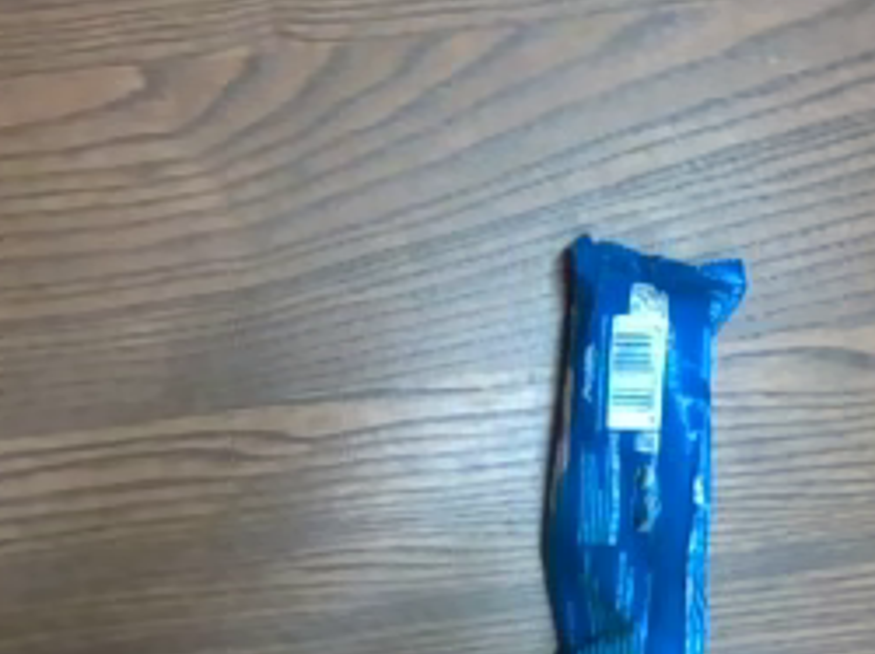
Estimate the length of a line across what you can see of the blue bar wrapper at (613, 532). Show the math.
True size ≈ 5.1 cm
Endpoints: (547, 530), (704, 535)
Apparent size = √((704 - 547)² + (535 - 530)²) = 157 px
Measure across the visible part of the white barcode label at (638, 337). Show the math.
True size ≈ 4.5 cm
Endpoints: (631, 427), (642, 288)
Apparent size = √((642 - 631)² + (427 - 288)²) = 139 px
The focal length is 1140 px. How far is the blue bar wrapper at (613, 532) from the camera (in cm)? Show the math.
Distance from the camera = focal length × true size / apparent size = 1140 × 5.1 / 157 = 37.0 cm
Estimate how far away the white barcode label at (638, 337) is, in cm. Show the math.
Distance from the camera = focal length × true size / apparent size = 1140 × 4.5 / 139 = 36.9 cm
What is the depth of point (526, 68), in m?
0.400
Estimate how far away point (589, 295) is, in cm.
37.6
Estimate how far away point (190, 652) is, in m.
0.382
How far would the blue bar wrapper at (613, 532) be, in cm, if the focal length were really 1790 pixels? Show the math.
Distance from the camera = focal length × true size / apparent size = 1790 × 5.1 / 157 = 58.1 cm
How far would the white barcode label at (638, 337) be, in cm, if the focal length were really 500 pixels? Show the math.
Distance from the camera = focal length × true size / apparent size = 500 × 4.5 / 139 = 16.2 cm
